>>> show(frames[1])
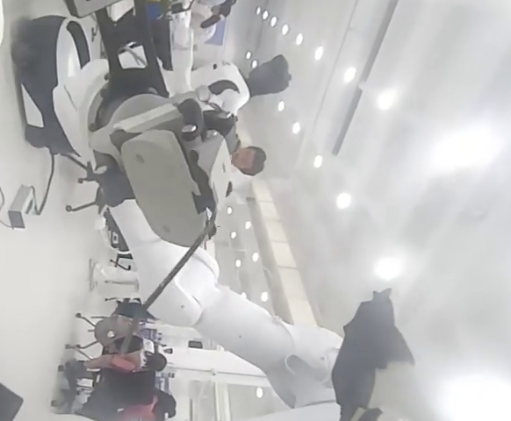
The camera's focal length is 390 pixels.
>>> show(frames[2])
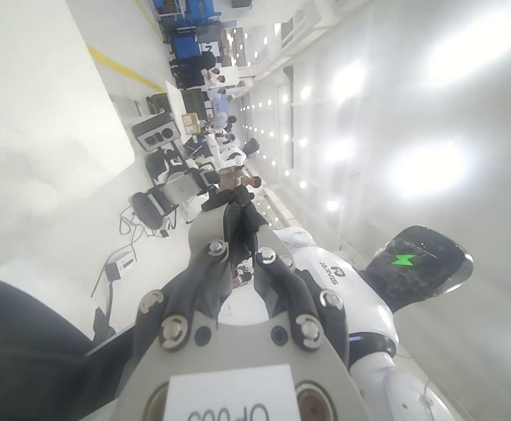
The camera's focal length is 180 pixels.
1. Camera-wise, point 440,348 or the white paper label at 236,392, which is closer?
the white paper label at 236,392
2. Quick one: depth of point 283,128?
6.73 meters
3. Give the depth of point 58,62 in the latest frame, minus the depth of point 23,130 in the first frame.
-1.83 meters
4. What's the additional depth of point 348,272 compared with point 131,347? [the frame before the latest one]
2.69 meters
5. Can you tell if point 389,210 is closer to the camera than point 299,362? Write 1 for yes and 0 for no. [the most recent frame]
0
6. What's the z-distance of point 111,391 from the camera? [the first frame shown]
3.45 meters
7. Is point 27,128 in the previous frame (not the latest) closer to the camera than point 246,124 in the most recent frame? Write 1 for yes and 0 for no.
1
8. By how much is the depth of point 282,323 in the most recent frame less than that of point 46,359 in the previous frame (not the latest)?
2.78 meters
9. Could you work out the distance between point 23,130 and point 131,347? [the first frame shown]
2.42 meters
